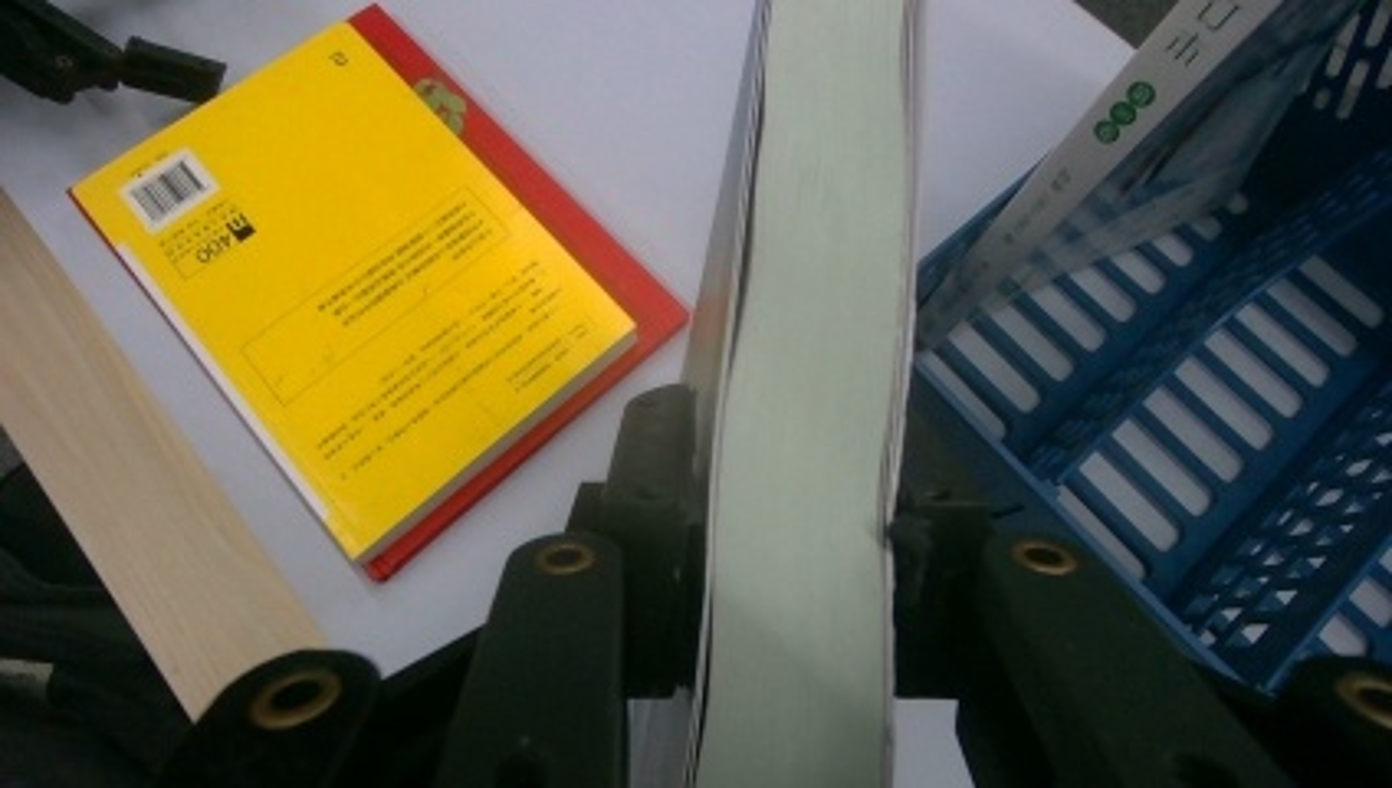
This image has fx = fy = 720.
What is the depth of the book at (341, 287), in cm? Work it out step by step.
Real size ≈ 17.0 cm
Edge pixels: (222, 389), (512, 142)
Size in pixels = √((512 − 222)² + (389 − 142)²) = 381 px
Depth = focal length × real size / size in pixels = 720 × 17.0 / 381 = 32.1 cm
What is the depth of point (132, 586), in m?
0.31
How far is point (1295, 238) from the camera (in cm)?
27.1
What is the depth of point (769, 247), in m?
0.08
